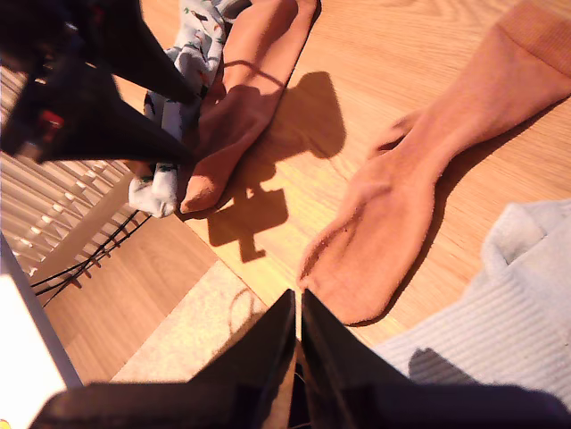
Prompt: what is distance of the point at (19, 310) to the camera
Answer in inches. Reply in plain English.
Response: The distance from the camera to the point at (19, 310) is 13.6in.

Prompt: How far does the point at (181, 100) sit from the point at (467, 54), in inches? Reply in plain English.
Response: A string stretched from the point at (467, 54) to the point at (181, 100) would measure 8.7in.

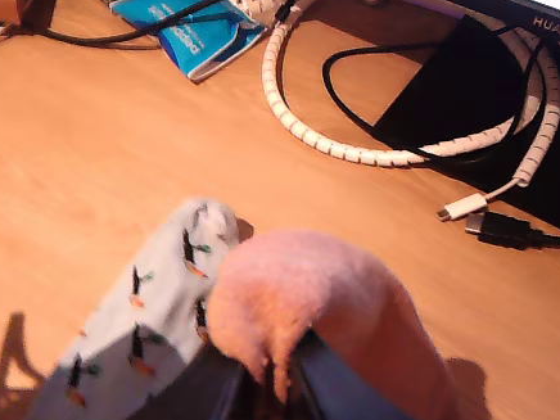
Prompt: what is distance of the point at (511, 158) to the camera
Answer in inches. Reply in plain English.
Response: The distance from the camera to the point at (511, 158) is 16.0in.

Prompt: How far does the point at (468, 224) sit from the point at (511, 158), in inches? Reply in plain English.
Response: A string stretched from the point at (511, 158) to the point at (468, 224) would measure 2.3in.

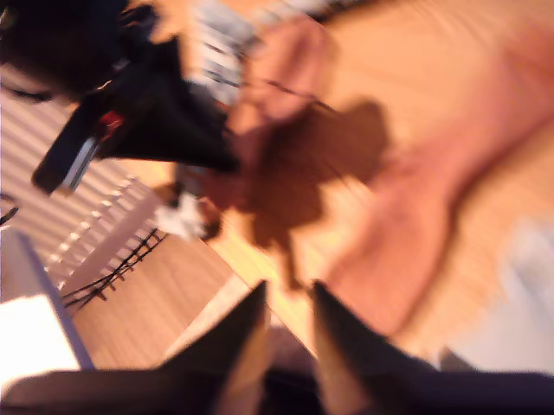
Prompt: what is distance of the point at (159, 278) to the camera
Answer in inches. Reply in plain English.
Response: The distance from the camera to the point at (159, 278) is 51.7in.

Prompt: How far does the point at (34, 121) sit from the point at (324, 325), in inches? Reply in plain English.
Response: A string stretched from the point at (324, 325) to the point at (34, 121) would measure 42.0in.

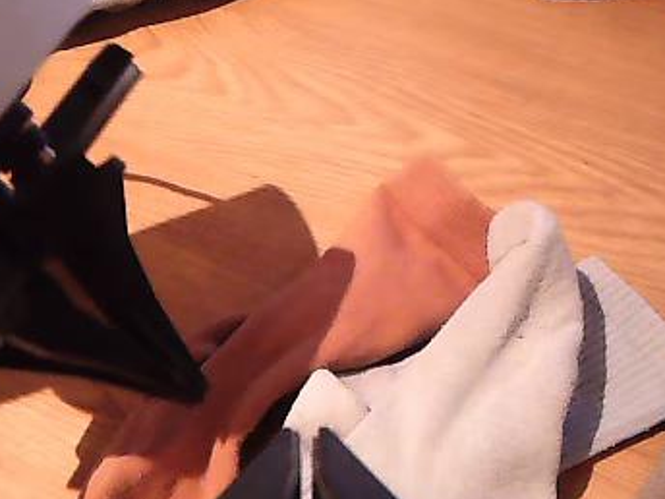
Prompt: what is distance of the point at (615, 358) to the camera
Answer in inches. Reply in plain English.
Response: The distance from the camera to the point at (615, 358) is 12.8in.

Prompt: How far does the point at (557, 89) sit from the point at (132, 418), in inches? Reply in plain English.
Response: A string stretched from the point at (132, 418) to the point at (557, 89) would measure 10.0in.

